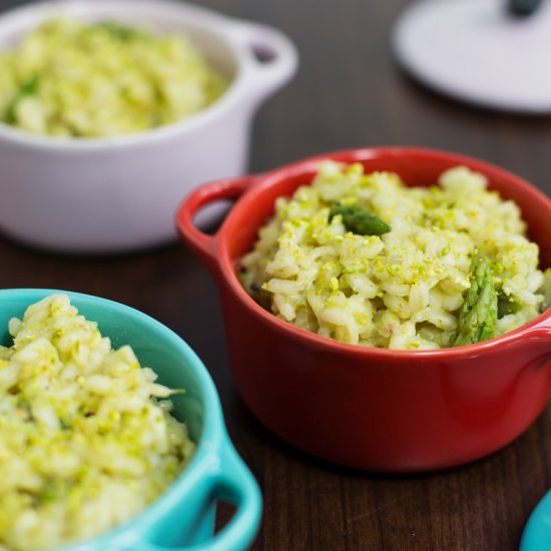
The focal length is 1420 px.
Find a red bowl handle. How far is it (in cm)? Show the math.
Pixel: (202, 200)
Opposite edges: (189, 247), (224, 179)
Size in pixels = sqrt((224 - 189)^2 + (247 - 179)^2) = 76 px
Physical size: about 2.6 cm
Depth = focal length * physical size / size in pixels = 1420 * 2.6 / 76 = 48.6 cm
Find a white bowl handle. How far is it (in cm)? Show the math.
Pixel: (265, 57)
Opposite edges: (252, 22), (276, 90)
Size in pixels = sqrt((276 - 252)^2 + (90 - 22)^2) = 72 px
Physical size: about 2.9 cm
Depth = focal length * physical size / size in pixels = 1420 * 2.9 / 72 = 57.2 cm
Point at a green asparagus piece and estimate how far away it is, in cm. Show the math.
Pixel: (478, 306)
Opposite edges: (471, 344), (486, 257)
Size in pixels = sqrt((486 - 471)^2 + (344 - 257)^2) = 88 px
Physical size: about 2.7 cm
Depth = focal length * physical size / size in pixels = 1420 * 2.7 / 88 = 43.6 cm
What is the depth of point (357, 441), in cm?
43.4
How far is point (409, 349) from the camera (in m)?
0.422
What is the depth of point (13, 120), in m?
0.524
